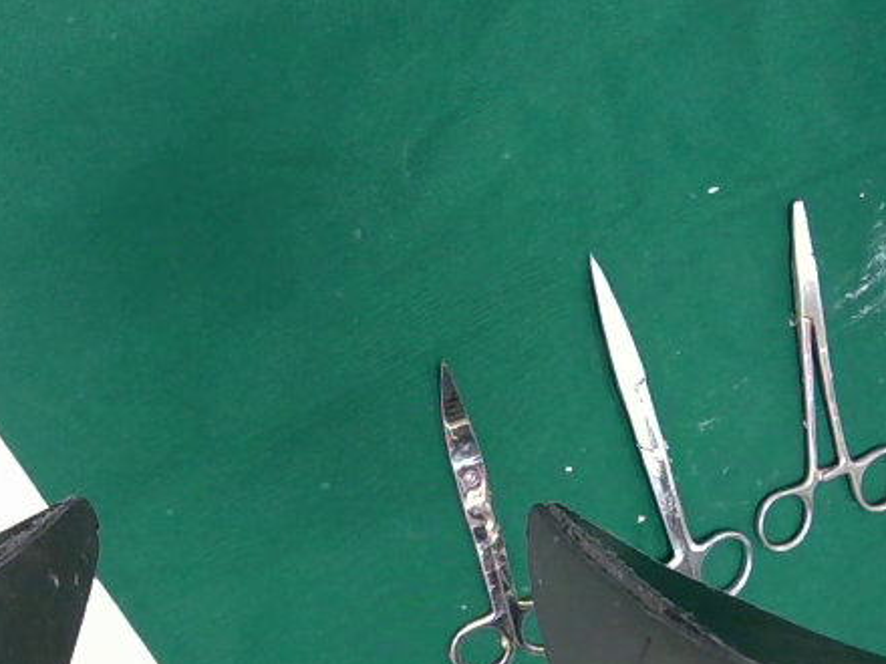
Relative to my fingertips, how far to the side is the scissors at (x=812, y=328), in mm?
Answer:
The TCP must translate sideways to align with the scissors at (x=812, y=328), by 176 millimeters right.
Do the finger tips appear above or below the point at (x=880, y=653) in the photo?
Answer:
The finger tips appear above the point at (x=880, y=653) in the photo.
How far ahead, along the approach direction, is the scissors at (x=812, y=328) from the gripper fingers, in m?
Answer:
In the pointing direction, the distance still to close between the jaws and the scissors at (x=812, y=328) is 0.131 meters.
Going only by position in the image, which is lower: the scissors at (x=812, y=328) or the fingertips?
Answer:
In the image, the fingertips appear lower than the scissors at (x=812, y=328).
